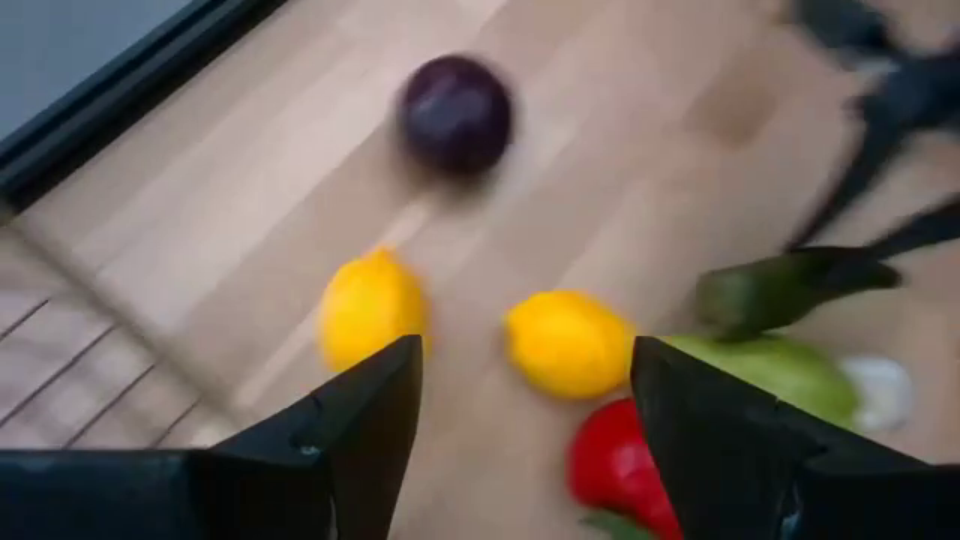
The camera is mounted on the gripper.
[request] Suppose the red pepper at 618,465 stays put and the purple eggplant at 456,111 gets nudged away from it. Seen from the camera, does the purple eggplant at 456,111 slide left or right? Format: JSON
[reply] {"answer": "left"}
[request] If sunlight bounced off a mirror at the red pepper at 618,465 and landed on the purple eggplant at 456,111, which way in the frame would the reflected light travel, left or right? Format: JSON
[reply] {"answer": "left"}
